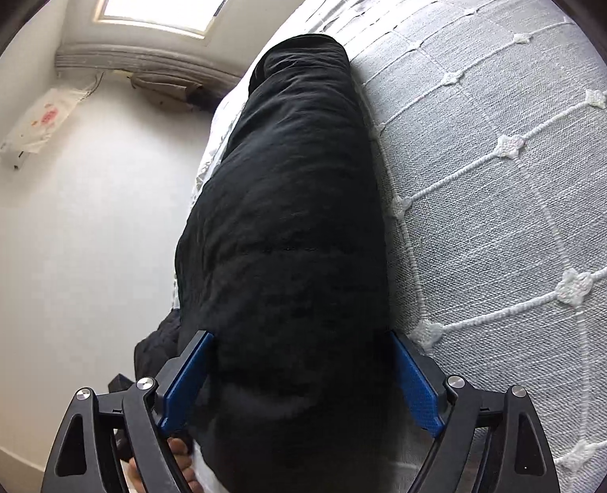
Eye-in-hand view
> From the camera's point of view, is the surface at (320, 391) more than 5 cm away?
yes
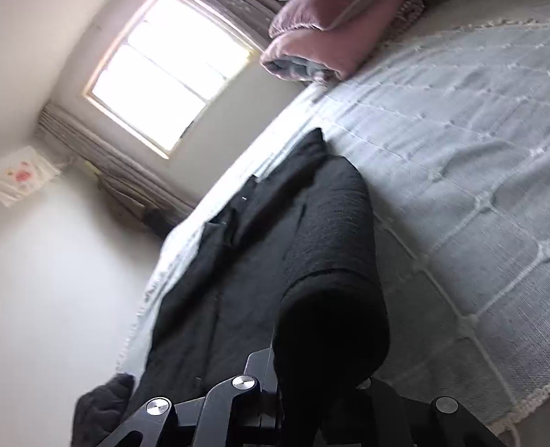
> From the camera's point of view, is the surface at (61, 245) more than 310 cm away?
no
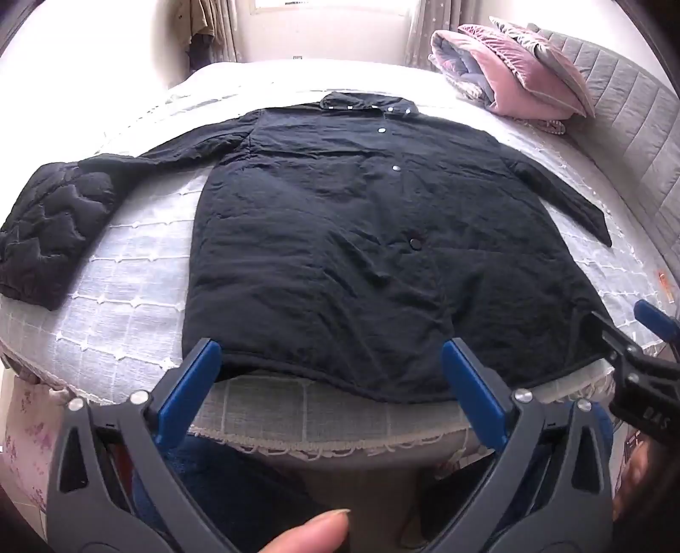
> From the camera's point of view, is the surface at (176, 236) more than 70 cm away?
no
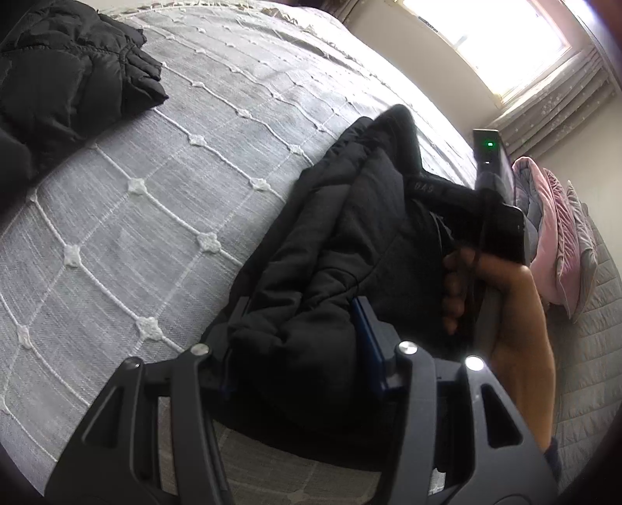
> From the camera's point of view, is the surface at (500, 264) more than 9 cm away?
yes
